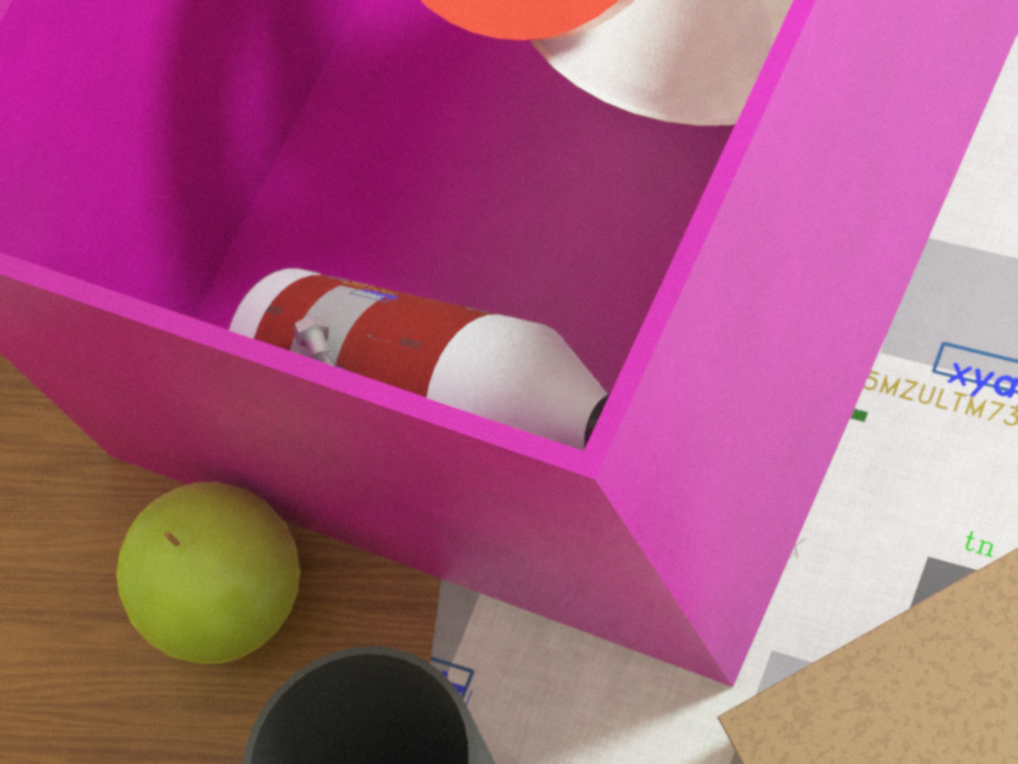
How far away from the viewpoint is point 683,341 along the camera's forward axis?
35.26 inches

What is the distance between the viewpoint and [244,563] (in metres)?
1.069

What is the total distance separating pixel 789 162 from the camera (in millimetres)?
935

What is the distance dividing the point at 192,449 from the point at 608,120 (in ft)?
0.773

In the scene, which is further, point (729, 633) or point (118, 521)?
point (118, 521)

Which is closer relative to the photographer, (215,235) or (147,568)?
(147,568)

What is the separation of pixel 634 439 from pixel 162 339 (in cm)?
17.5

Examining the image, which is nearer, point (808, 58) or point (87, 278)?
point (808, 58)

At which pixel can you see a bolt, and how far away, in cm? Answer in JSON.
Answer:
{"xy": [314, 338], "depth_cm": 105.5}

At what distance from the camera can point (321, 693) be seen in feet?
3.287

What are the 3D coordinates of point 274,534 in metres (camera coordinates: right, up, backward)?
(-0.094, -0.061, -1.083)

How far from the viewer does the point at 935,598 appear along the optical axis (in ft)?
3.321

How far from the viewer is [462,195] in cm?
117.6

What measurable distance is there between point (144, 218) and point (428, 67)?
157 mm

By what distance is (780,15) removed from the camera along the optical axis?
107.9 centimetres

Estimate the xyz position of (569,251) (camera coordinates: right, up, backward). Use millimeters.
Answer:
(26, 55, -1150)

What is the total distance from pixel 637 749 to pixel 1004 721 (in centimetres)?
14.9

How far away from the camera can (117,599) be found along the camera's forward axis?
1.146 m
